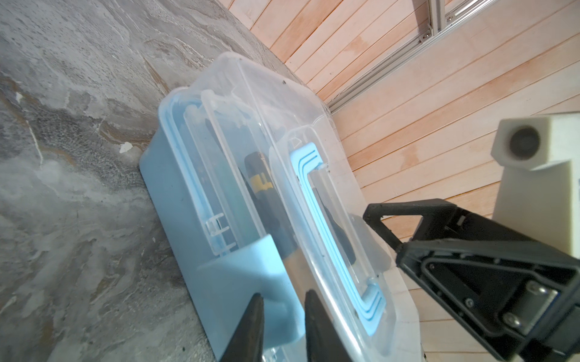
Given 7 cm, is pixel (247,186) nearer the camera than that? No
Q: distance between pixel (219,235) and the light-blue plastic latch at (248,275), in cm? 3.1 cm
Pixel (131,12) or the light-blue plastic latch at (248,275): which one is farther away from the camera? Pixel (131,12)
